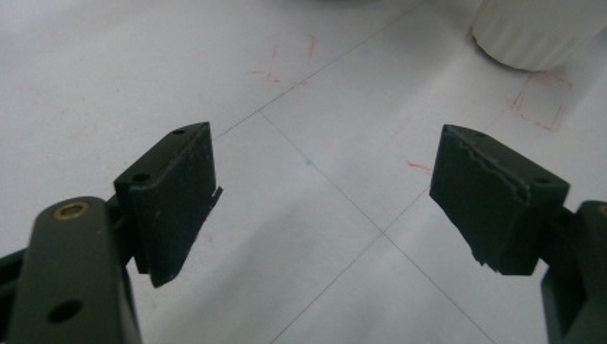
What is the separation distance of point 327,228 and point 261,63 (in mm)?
110

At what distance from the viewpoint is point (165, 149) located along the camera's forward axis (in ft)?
0.28

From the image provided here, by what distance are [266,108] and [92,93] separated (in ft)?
0.33

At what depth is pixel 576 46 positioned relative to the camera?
0.17m

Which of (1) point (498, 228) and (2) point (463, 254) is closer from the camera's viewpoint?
(1) point (498, 228)

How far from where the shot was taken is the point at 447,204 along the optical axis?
0.10 meters

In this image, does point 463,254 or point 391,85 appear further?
point 391,85

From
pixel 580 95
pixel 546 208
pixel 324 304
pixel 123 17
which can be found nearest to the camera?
pixel 546 208

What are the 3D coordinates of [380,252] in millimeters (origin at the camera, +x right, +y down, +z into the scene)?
(35, 36, 138)

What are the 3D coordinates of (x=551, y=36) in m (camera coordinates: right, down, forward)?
(0.132, -0.071, 0.163)

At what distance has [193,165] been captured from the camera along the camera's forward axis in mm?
90

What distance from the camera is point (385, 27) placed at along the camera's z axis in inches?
8.12

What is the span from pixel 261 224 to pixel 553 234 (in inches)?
4.15

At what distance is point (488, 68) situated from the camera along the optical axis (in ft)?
0.64

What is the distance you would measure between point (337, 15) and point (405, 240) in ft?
0.52

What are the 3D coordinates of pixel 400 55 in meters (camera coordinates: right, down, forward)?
(0.062, -0.074, 0.197)

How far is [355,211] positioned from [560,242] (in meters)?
0.09

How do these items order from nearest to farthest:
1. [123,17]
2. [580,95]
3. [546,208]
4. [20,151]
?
[546,208] < [20,151] < [580,95] < [123,17]

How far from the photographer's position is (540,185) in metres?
0.07

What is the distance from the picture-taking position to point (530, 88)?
185 millimetres

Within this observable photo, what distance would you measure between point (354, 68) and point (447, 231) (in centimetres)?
10.9

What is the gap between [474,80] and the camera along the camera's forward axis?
7.44 inches
